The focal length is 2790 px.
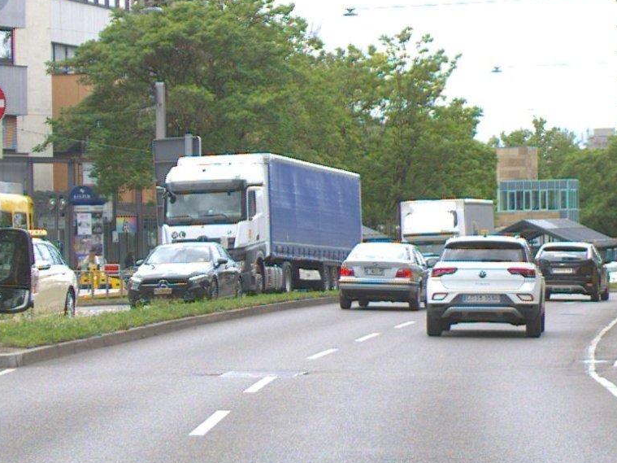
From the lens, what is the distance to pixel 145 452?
18973 millimetres

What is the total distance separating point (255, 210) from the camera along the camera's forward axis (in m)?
75.6

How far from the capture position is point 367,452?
19.1 m

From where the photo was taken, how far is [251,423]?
2174cm

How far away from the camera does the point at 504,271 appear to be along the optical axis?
42.1 m

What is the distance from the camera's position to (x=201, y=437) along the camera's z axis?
2038 centimetres

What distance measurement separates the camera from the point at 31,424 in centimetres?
2139

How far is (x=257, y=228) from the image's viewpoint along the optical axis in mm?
75577

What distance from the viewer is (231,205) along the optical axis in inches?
2983
